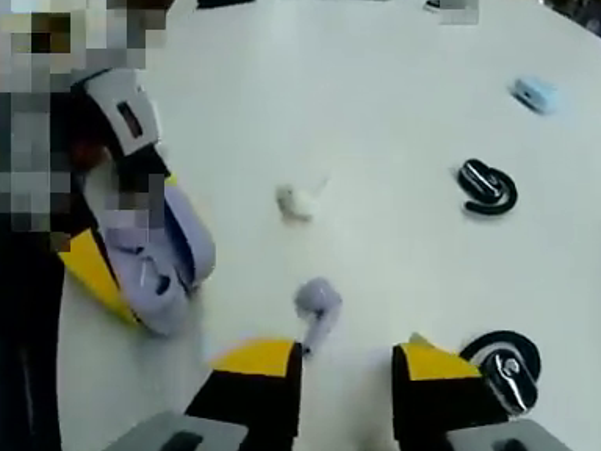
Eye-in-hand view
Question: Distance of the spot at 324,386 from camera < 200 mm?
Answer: Yes

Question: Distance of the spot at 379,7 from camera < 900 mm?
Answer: Yes

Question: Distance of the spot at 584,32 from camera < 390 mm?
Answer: No

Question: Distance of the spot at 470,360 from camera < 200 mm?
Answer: Yes

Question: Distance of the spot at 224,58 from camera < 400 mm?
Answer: Yes

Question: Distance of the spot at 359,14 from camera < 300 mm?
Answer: No

